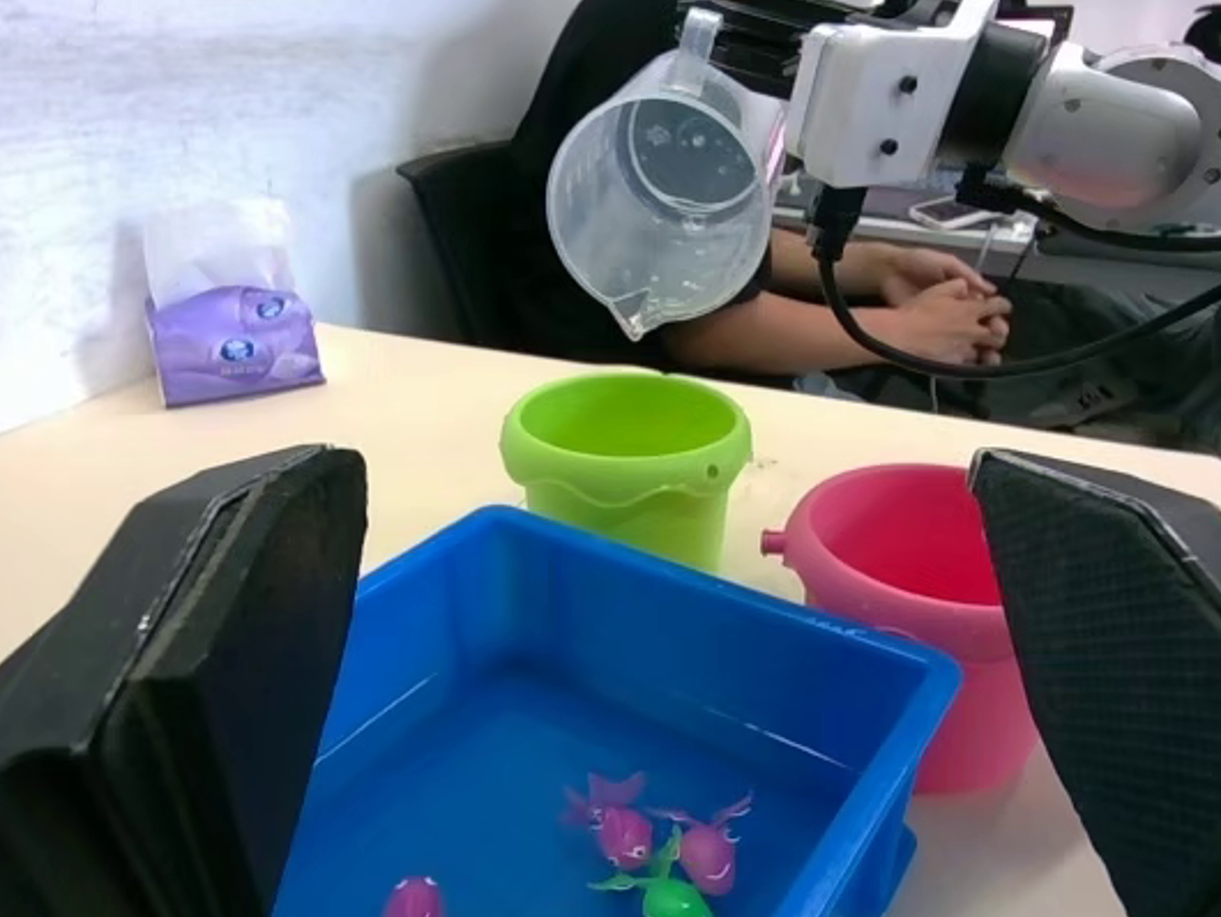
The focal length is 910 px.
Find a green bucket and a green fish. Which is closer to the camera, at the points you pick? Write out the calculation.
Green bucket: at (630, 489), depth ~ 36.2 cm
Green fish: at (676, 906), depth ~ 25.4 cm
Comparison: 25.4 < 36.2
Closer to the camera: green fish
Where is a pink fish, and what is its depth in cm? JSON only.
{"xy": [415, 915], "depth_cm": 25.5}
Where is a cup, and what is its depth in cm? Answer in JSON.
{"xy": [885, 549], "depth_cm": 35.4}
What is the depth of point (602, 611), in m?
0.336
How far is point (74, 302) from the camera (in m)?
0.671
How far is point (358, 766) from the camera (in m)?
0.315
